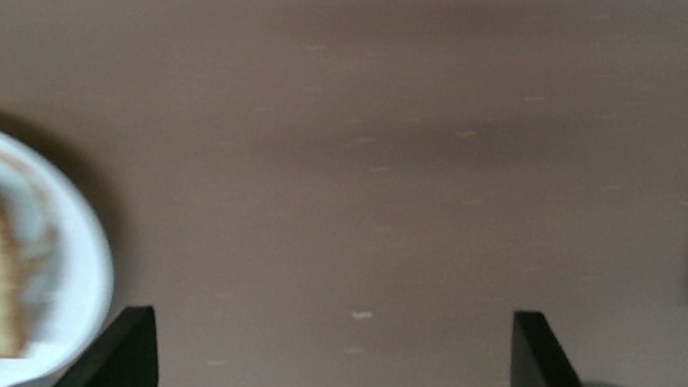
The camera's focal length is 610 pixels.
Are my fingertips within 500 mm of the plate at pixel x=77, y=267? Yes.
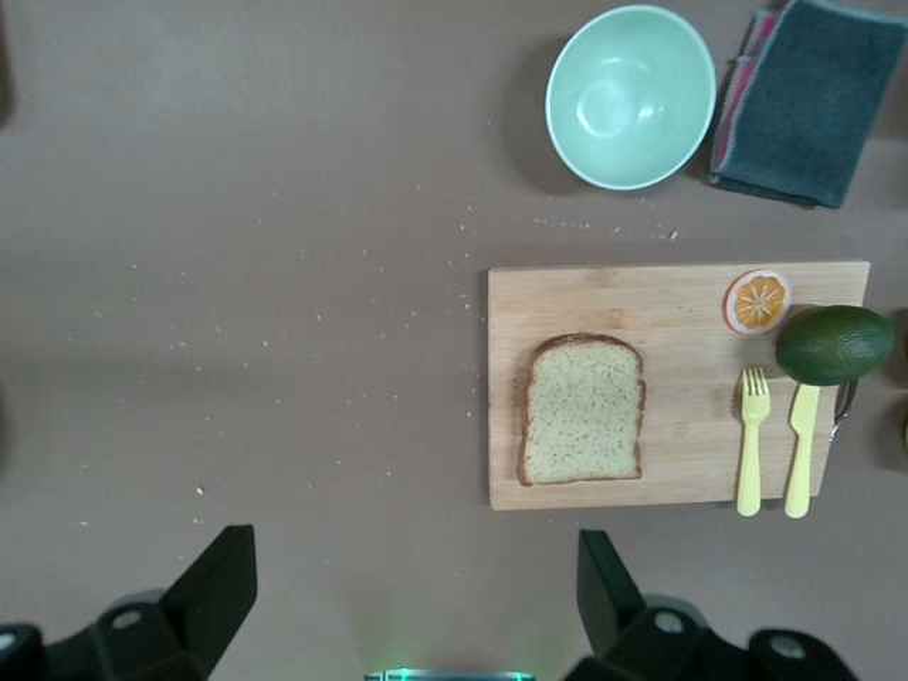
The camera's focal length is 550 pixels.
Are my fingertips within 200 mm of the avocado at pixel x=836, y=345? No.
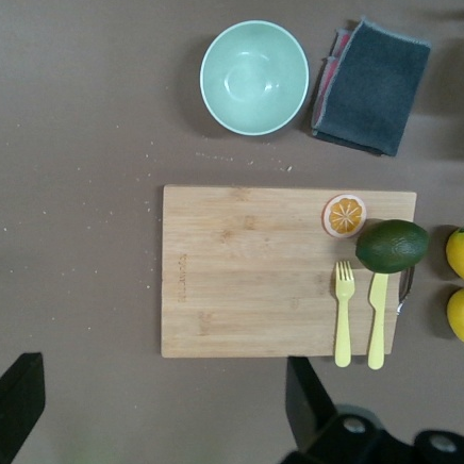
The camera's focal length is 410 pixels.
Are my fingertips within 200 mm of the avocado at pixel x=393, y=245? No.
